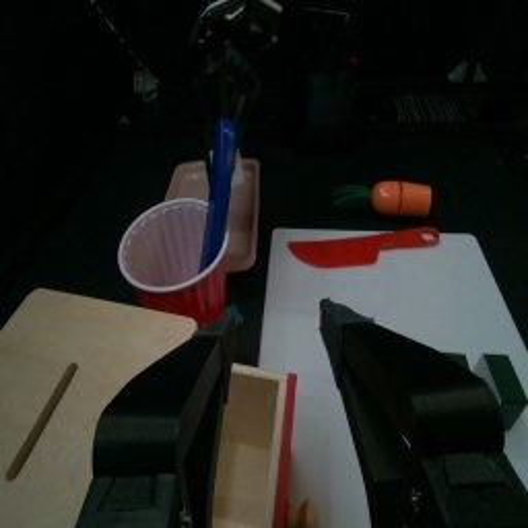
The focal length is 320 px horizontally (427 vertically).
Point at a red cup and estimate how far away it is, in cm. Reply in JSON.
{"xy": [159, 254], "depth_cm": 31.4}
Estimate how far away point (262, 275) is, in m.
0.38
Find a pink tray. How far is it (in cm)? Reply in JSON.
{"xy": [190, 180], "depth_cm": 51.7}
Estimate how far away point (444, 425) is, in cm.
7.0
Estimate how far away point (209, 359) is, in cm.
10.5
